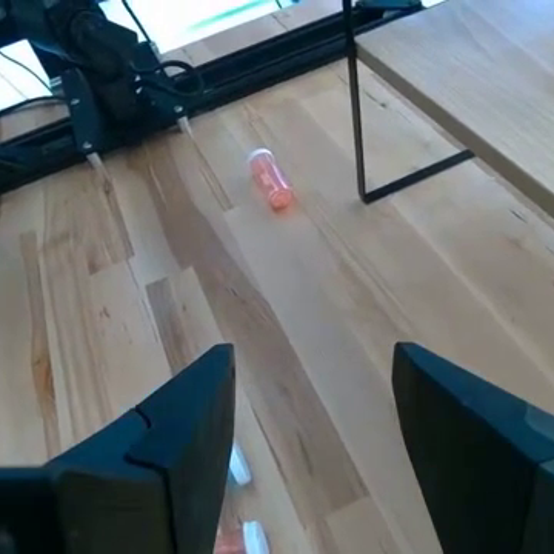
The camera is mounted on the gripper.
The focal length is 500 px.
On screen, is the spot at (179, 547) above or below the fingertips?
Below.
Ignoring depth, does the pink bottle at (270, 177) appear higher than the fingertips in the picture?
Yes.
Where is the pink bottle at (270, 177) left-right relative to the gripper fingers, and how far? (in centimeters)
Left: 1.6 centimeters.
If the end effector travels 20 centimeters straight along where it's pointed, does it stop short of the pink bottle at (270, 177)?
Yes.
